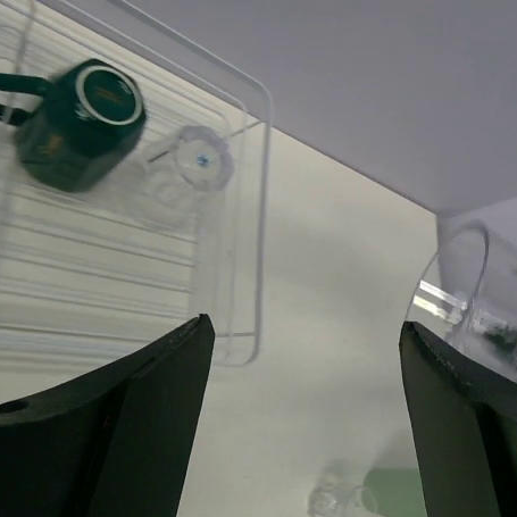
**Question:** On the screen, to get to the dark green mug, which vertical direction does the dish rack at 73,277 need to take?
**Answer:** Up

**Question:** As seen in the frame, on which horizontal side of the fingertips is the dish rack at 73,277?
**Answer:** Left

**Question:** In this wrist photo, which way must the dark green mug be shifted sideways to sit at the horizontal centre?
**Answer:** Right

